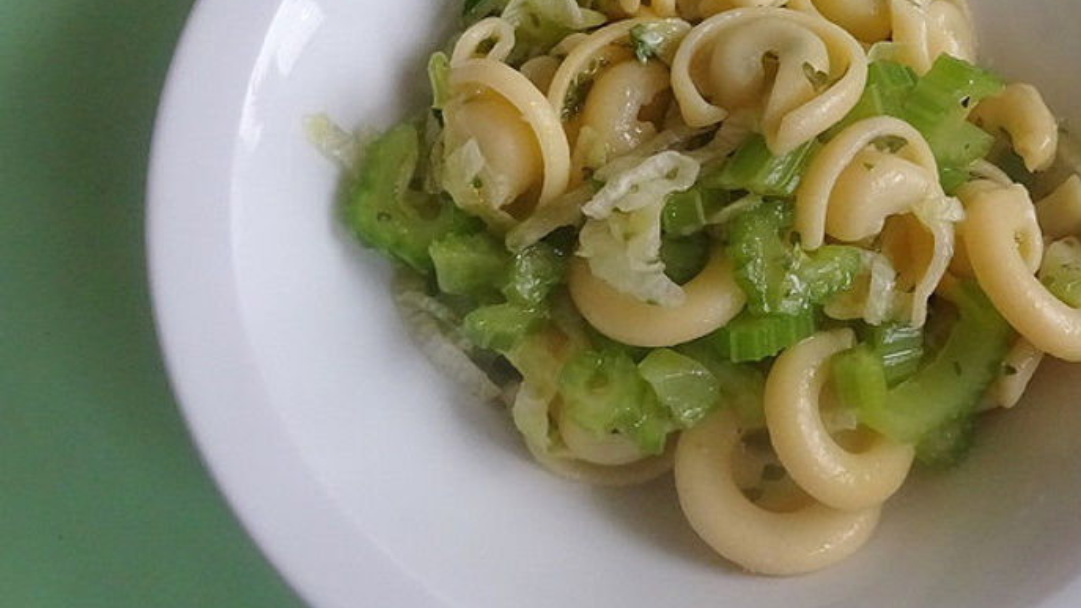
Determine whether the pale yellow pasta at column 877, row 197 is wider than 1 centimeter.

yes

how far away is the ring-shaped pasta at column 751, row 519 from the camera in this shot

I'd estimate 31.2 centimeters.

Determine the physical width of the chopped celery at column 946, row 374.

About 1.0 centimeters across.

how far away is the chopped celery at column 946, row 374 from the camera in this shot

Roughly 31.7 centimeters from the viewpoint.

